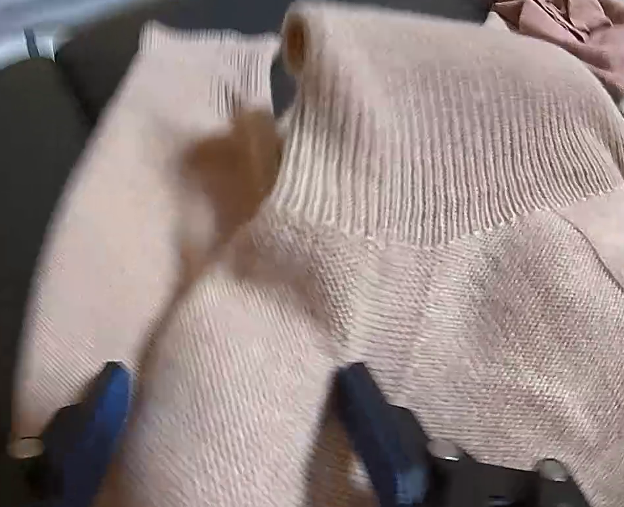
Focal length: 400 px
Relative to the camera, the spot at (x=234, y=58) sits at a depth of 0.208 metres.
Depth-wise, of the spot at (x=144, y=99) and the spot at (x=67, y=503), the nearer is the spot at (x=67, y=503).
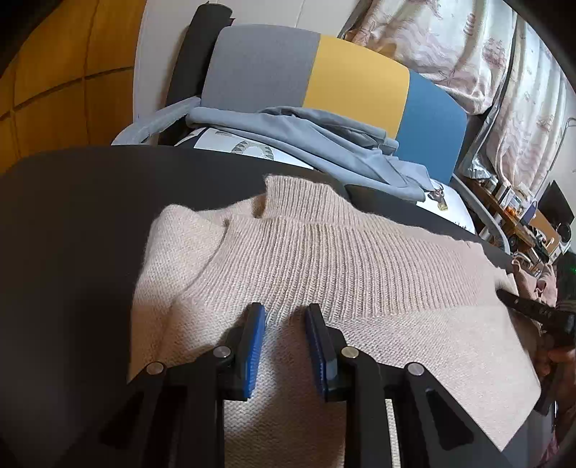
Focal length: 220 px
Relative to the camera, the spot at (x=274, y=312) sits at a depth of 0.113 metres.
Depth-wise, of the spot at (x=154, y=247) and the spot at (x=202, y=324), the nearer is the spot at (x=202, y=324).
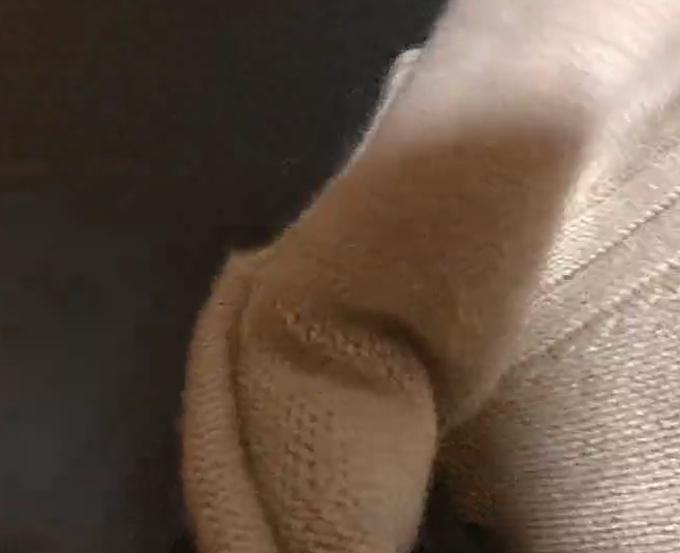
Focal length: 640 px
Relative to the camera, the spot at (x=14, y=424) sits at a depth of 0.219 metres.
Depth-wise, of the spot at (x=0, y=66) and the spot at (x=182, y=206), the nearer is the spot at (x=182, y=206).
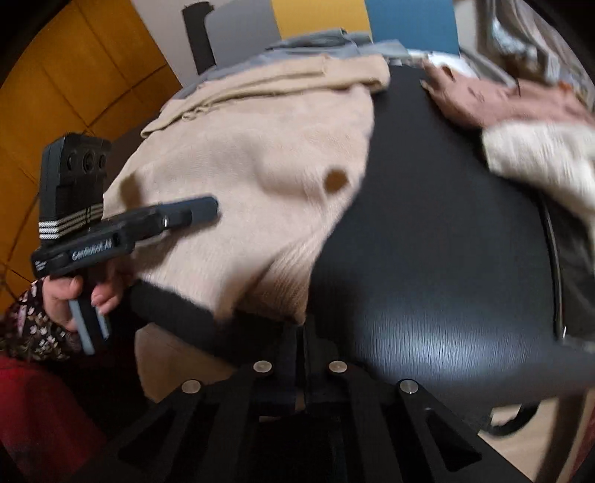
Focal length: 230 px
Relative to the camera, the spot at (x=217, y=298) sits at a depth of 0.151 metres.
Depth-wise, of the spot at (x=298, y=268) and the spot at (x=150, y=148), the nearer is the spot at (x=298, y=268).
